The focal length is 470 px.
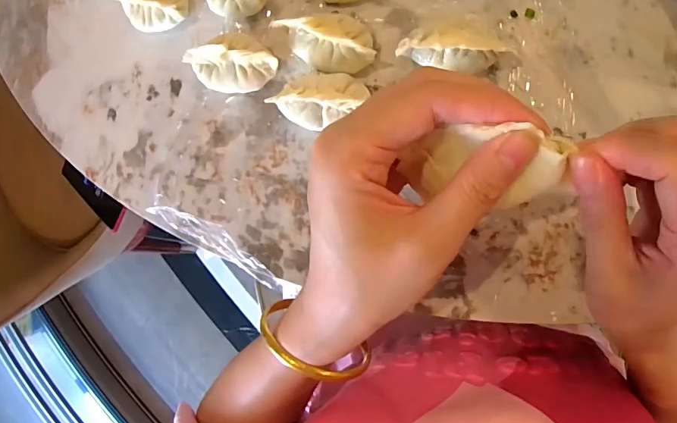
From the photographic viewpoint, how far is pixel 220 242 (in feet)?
1.009

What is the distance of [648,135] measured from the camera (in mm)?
143

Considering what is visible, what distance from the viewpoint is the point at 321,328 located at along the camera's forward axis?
0.203m

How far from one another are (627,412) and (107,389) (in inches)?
51.85

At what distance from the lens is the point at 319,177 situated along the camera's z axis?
0.572 ft

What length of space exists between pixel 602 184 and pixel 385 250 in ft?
0.285

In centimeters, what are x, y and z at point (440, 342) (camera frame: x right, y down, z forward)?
(6.6, 8.8, 30.0)

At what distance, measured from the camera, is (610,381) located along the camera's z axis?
23.5 centimetres

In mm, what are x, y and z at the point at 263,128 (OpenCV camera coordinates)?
(-48, -51, 289)

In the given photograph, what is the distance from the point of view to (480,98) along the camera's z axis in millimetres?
158

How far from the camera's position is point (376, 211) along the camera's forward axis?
173 mm

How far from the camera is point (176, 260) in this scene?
44.93 inches

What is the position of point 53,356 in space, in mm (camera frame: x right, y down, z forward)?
(-927, 433, 1215)

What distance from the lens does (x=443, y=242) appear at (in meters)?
0.167
